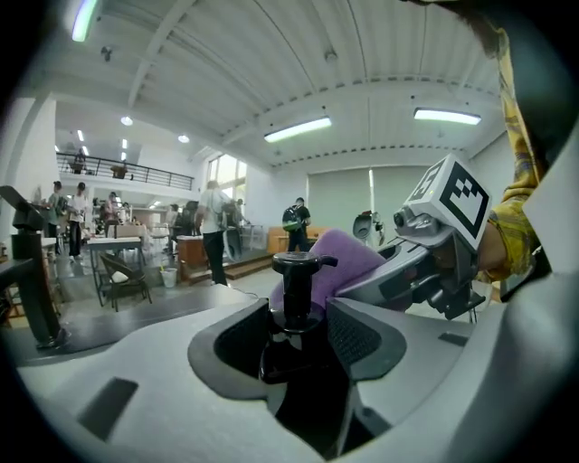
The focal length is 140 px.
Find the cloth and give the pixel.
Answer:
(350, 256)

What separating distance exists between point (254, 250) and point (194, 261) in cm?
204.7

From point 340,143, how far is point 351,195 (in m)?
1.361

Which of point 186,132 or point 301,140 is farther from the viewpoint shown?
point 301,140

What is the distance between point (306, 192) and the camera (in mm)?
3826

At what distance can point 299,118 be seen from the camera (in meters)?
2.089

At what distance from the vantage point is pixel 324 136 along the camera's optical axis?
264.0 centimetres

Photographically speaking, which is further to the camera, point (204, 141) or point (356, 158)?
point (356, 158)

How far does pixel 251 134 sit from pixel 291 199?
2.046 metres

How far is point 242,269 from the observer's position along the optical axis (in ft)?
8.616

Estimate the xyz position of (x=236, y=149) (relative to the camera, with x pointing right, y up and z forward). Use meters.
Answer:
(-1.408, 1.994, 2.892)

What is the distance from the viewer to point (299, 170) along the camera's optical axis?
12.778ft

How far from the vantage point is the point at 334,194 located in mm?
3618

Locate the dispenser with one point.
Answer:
[294, 298]

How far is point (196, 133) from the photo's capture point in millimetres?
1995

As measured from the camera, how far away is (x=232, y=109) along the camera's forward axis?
1793 millimetres

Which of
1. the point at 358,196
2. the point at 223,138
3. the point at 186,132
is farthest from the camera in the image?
the point at 358,196

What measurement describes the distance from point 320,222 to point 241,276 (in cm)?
247.0

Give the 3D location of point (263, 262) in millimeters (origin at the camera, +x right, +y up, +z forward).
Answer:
(-731, -740, 3159)
